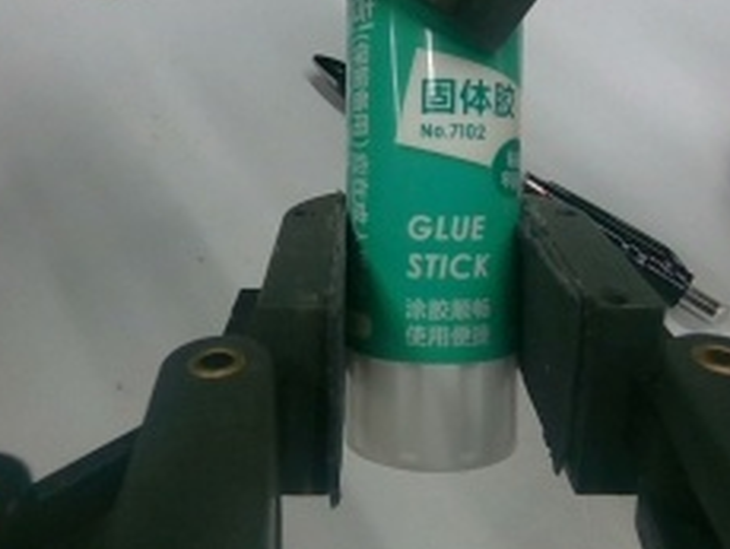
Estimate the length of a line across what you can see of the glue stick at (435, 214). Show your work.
Actual size ≈ 2.1 cm
Edges: (350, 214), (518, 214)
Size in pixels = 518 - 350 = 168 px
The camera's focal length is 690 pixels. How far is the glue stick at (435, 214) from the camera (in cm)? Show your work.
Distance from the camera = focal length * actual size / size in pixels = 690 * 2.1 / 168 = 8.6 cm
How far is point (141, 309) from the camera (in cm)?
19.4
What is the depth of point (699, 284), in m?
0.187
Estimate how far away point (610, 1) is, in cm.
25.7
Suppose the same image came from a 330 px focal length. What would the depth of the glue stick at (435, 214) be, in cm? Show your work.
Distance from the camera = focal length * actual size / size in pixels = 330 * 2.1 / 168 = 4.1 cm
